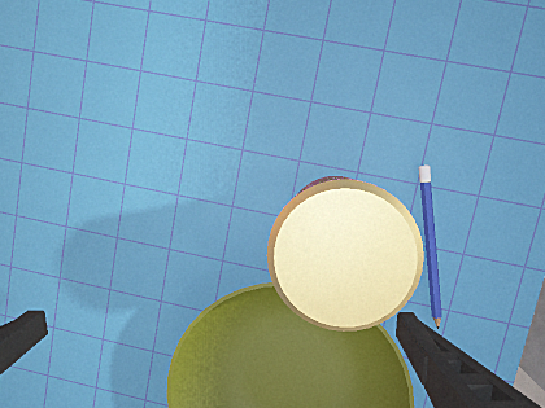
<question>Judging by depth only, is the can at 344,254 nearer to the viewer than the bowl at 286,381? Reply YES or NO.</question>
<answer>YES</answer>
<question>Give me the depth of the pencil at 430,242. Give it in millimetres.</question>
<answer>246 millimetres</answer>
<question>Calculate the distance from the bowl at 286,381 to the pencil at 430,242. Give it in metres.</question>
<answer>0.162 metres</answer>
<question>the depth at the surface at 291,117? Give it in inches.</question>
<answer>10.2 inches</answer>
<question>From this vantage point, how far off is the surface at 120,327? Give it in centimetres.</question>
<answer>29.7 centimetres</answer>
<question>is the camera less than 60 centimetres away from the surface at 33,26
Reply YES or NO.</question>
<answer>YES</answer>
